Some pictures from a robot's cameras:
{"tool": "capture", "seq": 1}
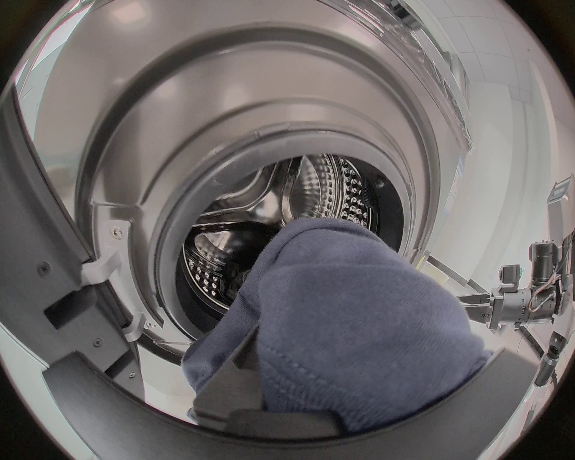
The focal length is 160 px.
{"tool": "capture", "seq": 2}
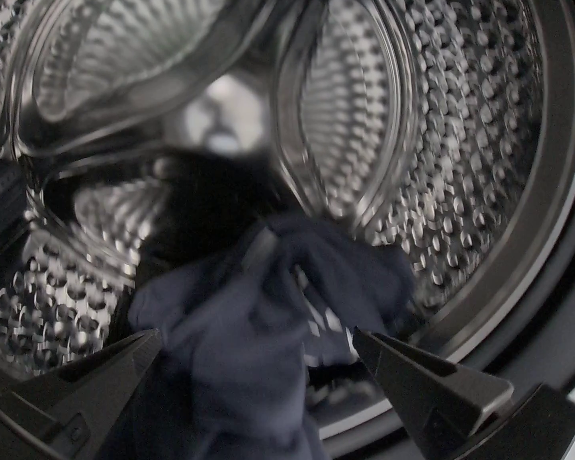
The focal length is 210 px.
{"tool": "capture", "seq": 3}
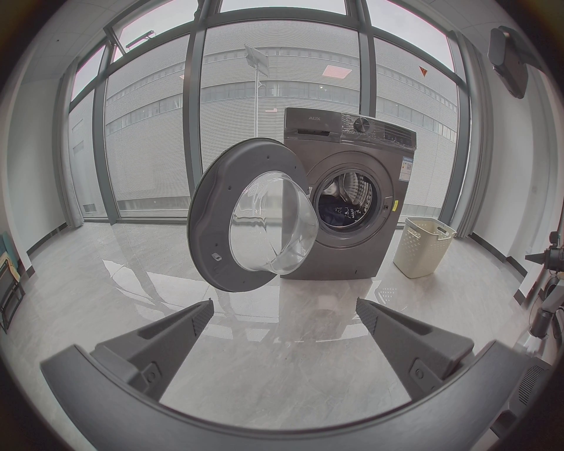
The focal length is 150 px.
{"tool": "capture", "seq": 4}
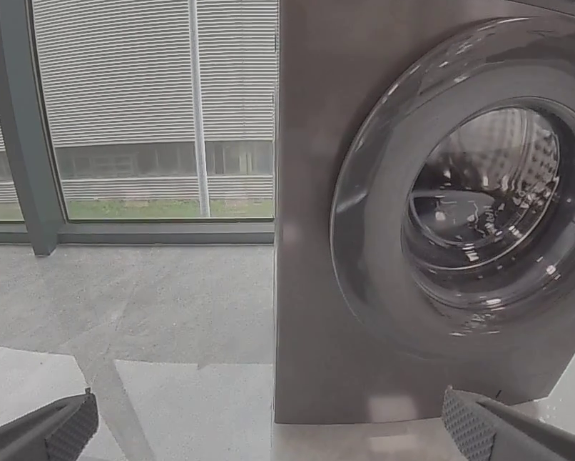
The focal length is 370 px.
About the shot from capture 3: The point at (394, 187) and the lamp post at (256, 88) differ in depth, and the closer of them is the point at (394, 187).
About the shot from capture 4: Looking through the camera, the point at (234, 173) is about 121.5 cm away.
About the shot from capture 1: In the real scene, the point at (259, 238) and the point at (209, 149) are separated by 35.7 cm, point to point.
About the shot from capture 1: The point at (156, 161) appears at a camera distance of 7.3 cm.
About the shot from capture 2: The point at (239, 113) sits 16.4 cm from the camera.
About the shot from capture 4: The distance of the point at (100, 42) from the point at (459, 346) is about 121.2 cm.
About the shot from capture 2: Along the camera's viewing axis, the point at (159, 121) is 14.3 cm out.
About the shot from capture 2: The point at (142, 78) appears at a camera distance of 11.8 cm.
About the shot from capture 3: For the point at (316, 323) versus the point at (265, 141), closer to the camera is the point at (265, 141).
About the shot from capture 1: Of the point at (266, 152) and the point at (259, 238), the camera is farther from the point at (259, 238).
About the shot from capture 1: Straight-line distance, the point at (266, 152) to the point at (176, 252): 9.2 cm.
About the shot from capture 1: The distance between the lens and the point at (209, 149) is 8.2 cm.
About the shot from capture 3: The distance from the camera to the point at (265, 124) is 113.0 cm.
